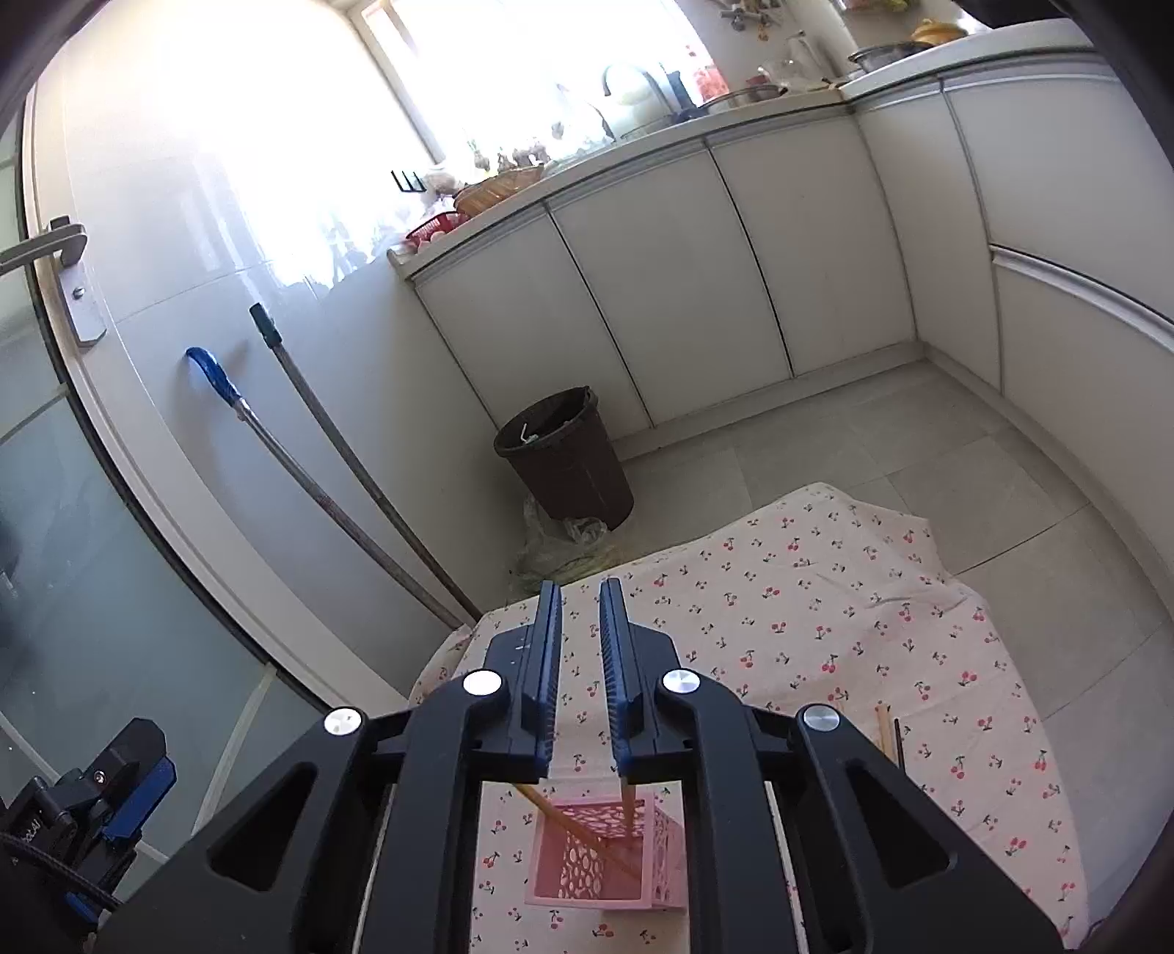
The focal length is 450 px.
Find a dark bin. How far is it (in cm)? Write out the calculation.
Position in the image: (556, 445)
Edges: (525, 483), (613, 451)
Apparent span = √((613 - 525)² + (483 - 451)²) = 94 px
Actual span ≈ 21.3 cm
Distance = focal length × actual span / apparent span = 450 × 21.3 / 94 = 102.0 cm
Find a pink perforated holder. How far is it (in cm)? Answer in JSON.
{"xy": [569, 872], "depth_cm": 21.3}
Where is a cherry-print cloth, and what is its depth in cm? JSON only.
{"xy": [821, 597], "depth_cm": 36.9}
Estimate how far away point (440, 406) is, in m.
1.032
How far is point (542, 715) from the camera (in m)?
0.073
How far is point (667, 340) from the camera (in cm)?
105.8
